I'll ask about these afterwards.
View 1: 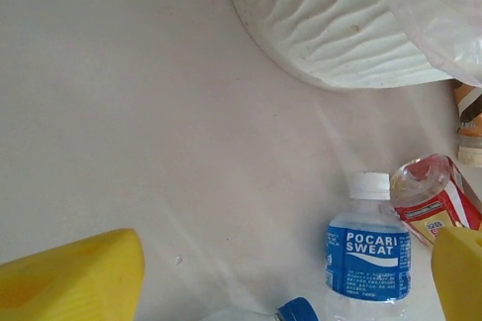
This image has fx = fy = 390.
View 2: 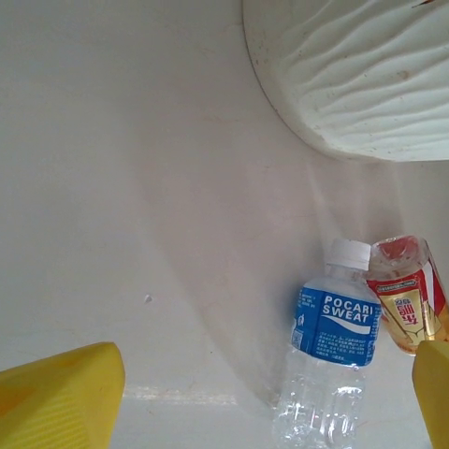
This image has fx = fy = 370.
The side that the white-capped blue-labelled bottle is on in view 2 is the right.
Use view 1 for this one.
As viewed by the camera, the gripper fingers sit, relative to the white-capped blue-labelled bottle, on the left.
